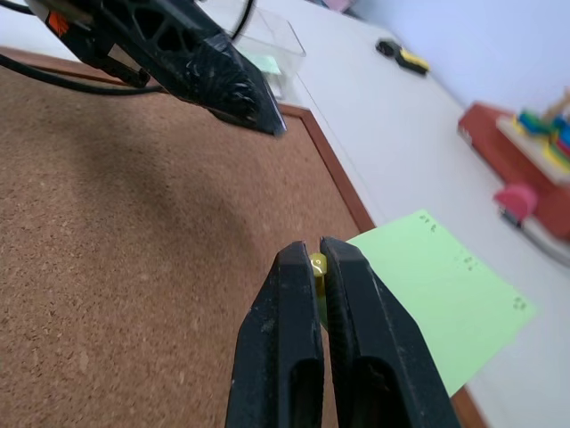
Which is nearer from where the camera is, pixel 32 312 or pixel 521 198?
pixel 32 312

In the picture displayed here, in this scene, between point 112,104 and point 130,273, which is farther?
point 112,104

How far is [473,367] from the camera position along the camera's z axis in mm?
109

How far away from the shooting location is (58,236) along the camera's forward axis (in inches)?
6.73

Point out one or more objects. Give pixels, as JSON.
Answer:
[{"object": "yellow pushpin", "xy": [317, 265]}]

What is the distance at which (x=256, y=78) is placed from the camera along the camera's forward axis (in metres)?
0.129

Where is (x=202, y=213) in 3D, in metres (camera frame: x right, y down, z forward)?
(-0.048, 0.000, 0.219)

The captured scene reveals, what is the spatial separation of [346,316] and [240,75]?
0.093 metres

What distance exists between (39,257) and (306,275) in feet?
0.474

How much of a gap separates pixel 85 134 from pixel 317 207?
16.8cm

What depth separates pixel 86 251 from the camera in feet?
0.564

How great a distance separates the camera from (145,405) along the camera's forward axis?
0.465ft

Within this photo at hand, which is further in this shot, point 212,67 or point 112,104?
point 112,104

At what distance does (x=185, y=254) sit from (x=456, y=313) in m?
0.137

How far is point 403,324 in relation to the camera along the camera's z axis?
0.217ft

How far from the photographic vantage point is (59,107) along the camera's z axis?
0.748 ft

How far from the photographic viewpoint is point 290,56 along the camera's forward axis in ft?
1.357

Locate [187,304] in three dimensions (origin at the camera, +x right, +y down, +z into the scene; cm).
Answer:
(-4.7, 4.6, 17.7)
